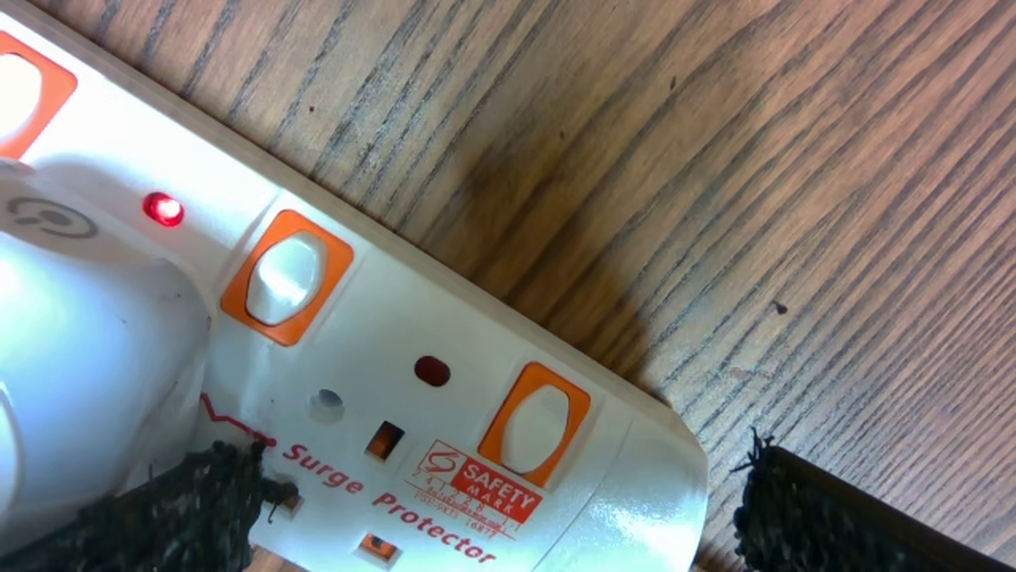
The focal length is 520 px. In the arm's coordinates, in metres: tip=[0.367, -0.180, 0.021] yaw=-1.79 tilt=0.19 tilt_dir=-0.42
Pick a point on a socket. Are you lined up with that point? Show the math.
Socket: at (478, 399)
Where the gripper would land: (501, 452)
Offset right in the image ≈ -0.004 m
Offset up in the image ≈ 0.010 m
Image right, in the arm's axes = (cos(yaw), sin(yaw)) = (cos(-1.79), sin(-1.79)) = (-0.217, -0.976)
Image up, in the arm's axes = (-sin(yaw), cos(yaw)) = (0.976, -0.217)
Move = offset right * image right + offset up * image up = -0.004 * (-0.217, -0.976) + 0.010 * (0.976, -0.217) = (0.011, 0.002) m
Target = tip + move = (0.367, -0.180) + (0.011, 0.002) = (0.378, -0.178) m
Length of the move = sqrt(0.011^2 + 0.002^2) = 0.011 m
Lined up (within 0.02 m)? 0.011 < 0.02, so yes
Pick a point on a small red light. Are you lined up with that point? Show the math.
Small red light: at (161, 208)
Where the gripper would land: (501, 452)
Offset right in the image ≈ -0.060 m
Offset up in the image ≈ 0.048 m
Image right, in the arm's axes = (cos(yaw), sin(yaw)) = (cos(-1.79), sin(-1.79)) = (-0.217, -0.976)
Image up, in the arm's axes = (-sin(yaw), cos(yaw)) = (0.976, -0.217)
Move = offset right * image right + offset up * image up = -0.060 * (-0.217, -0.976) + 0.048 * (0.976, -0.217) = (0.060, 0.048) m
Target = tip + move = (0.367, -0.180) + (0.060, 0.048) = (0.427, -0.132) m
Length of the move = sqrt(0.060^2 + 0.048^2) = 0.077 m
Lined up (within 0.02 m)? 0.077 >= 0.02, so no
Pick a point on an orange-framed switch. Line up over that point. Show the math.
Orange-framed switch: at (288, 277)
Where the gripper would land: (501, 452)
Offset right in the image ≈ -0.040 m
Offset up in the image ≈ 0.035 m
Image right, in the arm's axes = (cos(yaw), sin(yaw)) = (cos(-1.79), sin(-1.79)) = (-0.217, -0.976)
Image up, in the arm's axes = (-sin(yaw), cos(yaw)) = (0.976, -0.217)
Move = offset right * image right + offset up * image up = -0.040 * (-0.217, -0.976) + 0.035 * (0.976, -0.217) = (0.043, 0.031) m
Target = tip + move = (0.367, -0.180) + (0.043, 0.031) = (0.410, -0.149) m
Length of the move = sqrt(0.043^2 + 0.031^2) = 0.053 m
Lined up to begin with (within 0.02 m)? 0.053 >= 0.02, so no
